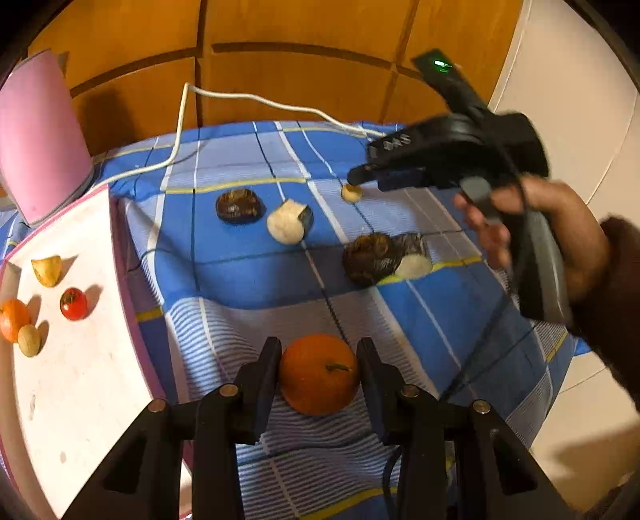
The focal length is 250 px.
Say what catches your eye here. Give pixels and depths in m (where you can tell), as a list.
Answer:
- yellowish wedge (47, 271)
- blue checked cloth (240, 280): 0.178 m
- orange (319, 373): 0.095 m
- pale round fruit (30, 340)
- pink-rimmed white tray (76, 373)
- tomato (73, 304)

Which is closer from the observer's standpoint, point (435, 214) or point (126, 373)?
point (126, 373)

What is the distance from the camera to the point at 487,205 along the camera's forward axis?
5.18 inches

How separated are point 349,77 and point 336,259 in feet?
1.373

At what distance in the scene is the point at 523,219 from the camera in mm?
111

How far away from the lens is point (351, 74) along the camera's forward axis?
360mm

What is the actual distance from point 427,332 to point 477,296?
88 millimetres

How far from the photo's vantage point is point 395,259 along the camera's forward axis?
0.184 meters

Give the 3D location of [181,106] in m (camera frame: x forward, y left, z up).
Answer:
(0.215, 0.169, 0.216)

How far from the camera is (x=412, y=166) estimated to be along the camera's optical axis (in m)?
0.151

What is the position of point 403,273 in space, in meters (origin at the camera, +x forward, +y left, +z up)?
(0.203, -0.074, 0.005)

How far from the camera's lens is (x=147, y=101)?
0.862ft

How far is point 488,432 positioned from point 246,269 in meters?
0.181

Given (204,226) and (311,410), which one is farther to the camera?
(204,226)

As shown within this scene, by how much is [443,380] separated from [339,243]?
0.485 ft

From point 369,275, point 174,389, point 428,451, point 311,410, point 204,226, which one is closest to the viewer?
point 428,451

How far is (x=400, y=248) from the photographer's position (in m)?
0.188

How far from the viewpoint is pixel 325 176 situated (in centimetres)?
29.1
